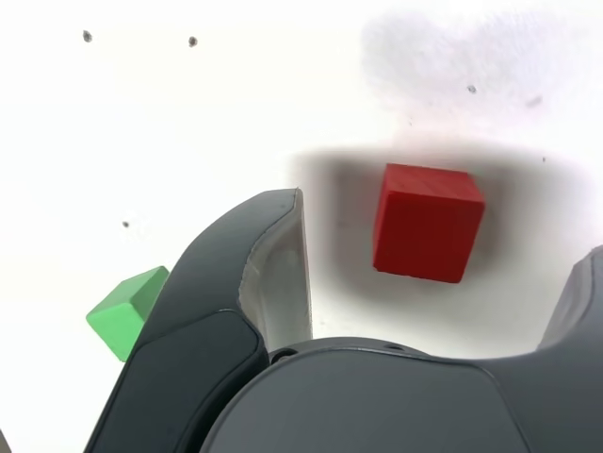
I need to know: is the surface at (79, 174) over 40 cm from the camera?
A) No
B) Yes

A

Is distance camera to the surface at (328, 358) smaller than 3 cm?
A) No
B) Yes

A

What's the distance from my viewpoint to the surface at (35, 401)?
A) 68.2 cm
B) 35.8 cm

B

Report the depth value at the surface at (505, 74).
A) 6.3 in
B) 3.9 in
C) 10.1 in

A

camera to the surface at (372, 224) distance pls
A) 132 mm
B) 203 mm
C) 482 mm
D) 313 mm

B

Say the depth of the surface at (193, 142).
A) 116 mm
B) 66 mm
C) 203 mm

C

